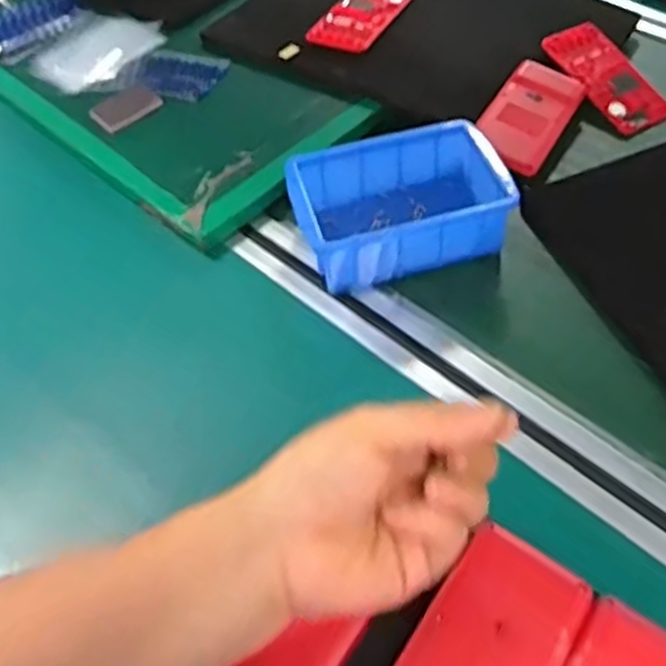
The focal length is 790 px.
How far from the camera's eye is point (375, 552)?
14.04 inches

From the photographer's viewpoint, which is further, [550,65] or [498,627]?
[550,65]

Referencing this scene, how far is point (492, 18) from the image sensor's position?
2.272ft

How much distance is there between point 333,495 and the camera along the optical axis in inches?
13.66

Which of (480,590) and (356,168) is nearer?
(480,590)

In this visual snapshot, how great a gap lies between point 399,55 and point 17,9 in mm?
402

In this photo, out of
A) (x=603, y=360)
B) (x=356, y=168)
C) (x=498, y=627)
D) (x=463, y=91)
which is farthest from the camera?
(x=463, y=91)

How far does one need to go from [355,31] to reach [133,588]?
51.7 cm

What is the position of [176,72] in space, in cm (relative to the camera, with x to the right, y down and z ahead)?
(-14.5, -24.4, 71.0)

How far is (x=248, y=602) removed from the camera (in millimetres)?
341

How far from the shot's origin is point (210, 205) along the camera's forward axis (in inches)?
23.39

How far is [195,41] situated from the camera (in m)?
0.734

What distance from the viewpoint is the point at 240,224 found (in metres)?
0.597

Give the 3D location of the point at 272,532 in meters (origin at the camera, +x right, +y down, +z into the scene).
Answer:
(-0.022, 0.073, 0.344)

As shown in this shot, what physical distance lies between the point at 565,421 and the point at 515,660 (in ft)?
0.482

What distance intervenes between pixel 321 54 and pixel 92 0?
0.260m

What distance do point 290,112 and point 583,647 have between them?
438 millimetres

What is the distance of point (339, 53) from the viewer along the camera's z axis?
2.216 ft

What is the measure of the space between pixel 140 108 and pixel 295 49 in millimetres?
147

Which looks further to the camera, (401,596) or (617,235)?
(617,235)

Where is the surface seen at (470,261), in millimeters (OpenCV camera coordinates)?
(100, -55, 567)

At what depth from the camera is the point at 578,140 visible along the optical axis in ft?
2.079

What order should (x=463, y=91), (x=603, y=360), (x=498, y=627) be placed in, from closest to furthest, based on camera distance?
(x=498, y=627) < (x=603, y=360) < (x=463, y=91)
